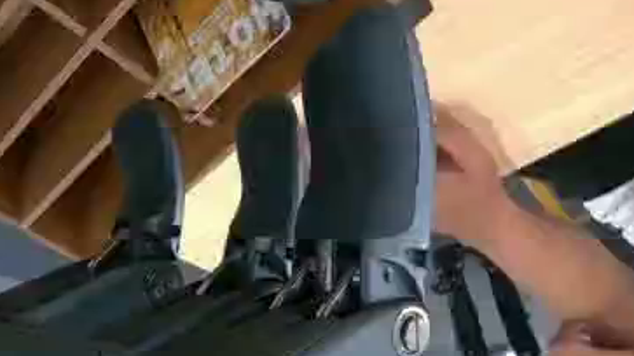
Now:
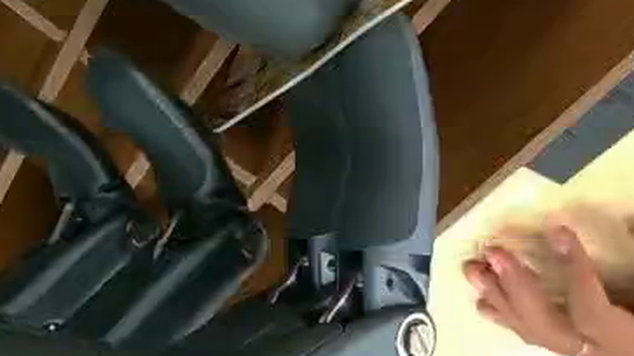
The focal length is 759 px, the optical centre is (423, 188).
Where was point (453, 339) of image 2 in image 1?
hidden
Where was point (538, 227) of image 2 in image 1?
hidden
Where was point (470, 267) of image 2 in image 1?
hidden
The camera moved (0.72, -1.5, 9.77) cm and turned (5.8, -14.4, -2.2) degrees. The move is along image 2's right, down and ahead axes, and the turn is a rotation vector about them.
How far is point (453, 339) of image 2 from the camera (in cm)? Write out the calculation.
Match in image 1: hidden, so can't triangulate
Depth ≈ 48.9 cm
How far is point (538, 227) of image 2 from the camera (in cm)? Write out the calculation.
Match in image 1: hidden, so can't triangulate
Depth ≈ 39.7 cm
